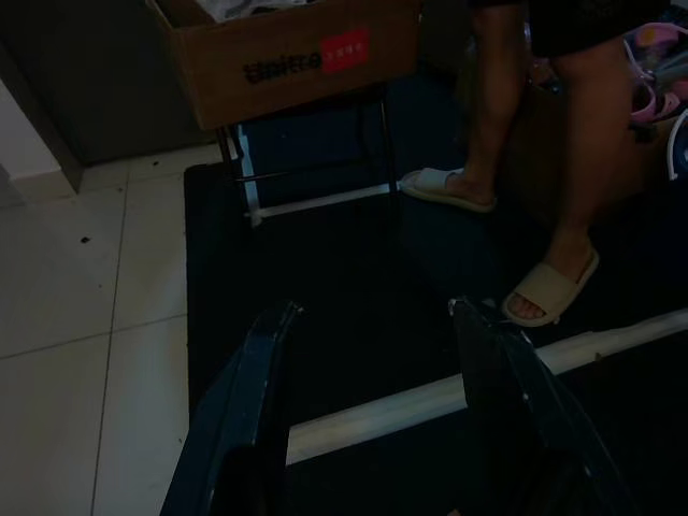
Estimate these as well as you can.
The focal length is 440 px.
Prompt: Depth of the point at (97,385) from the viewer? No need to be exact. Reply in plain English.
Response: I'd say 91 cm.

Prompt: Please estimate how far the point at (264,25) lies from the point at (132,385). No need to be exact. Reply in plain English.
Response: ~74 cm

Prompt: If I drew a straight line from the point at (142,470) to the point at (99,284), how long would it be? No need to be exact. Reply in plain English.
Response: About 49 cm, straight-line.

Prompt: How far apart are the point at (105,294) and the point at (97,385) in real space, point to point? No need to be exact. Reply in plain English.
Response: 24 cm or so.

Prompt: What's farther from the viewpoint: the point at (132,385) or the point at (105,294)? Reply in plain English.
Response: The point at (105,294) is further.

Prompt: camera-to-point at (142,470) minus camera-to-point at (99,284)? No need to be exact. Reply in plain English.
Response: Close to -28 cm.

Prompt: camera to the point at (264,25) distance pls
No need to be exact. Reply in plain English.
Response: It's roughly 70 cm from the lens.

